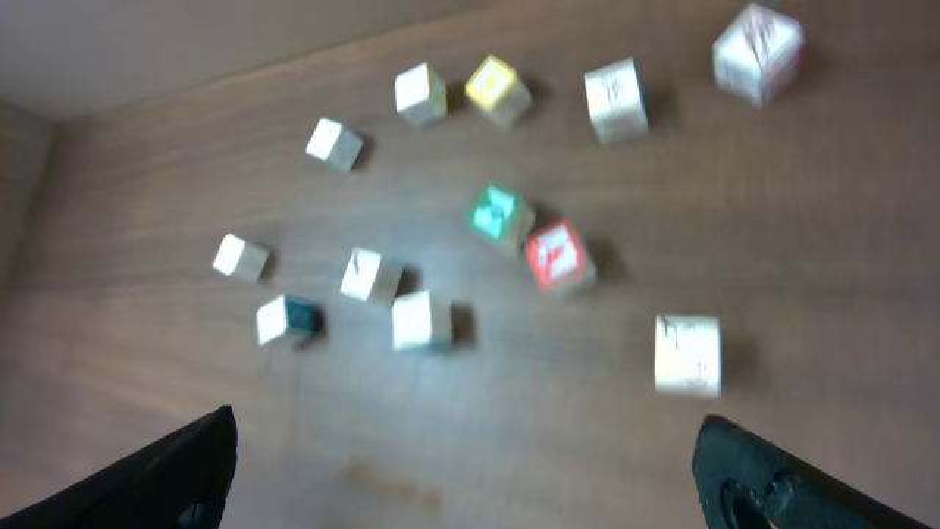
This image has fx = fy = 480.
If the image is cropped to the columns between its right edge and the white cube near (688, 353)'s center, is the green-faced cube near (500, 213)'s center inside the crop?
no
Splitting the picture with one vertical line so the white cube near (688, 353) and the green-faced cube near (500, 213) land on different sides, which side gets the white cube near (688, 353): left or right?
right
Reading the picture as a north-up map, is the red-faced cube near (558, 257) further south than the white cube near (688, 353)?
no
